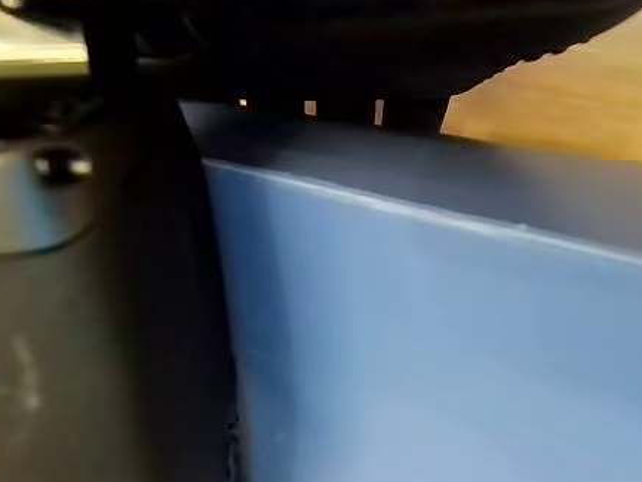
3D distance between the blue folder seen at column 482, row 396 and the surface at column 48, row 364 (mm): 72
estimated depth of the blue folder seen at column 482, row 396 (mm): 82
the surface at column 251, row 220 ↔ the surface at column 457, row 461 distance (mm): 66
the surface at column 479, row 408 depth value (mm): 84
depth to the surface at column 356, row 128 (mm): 90
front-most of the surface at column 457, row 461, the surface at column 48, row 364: surface at column 48, row 364
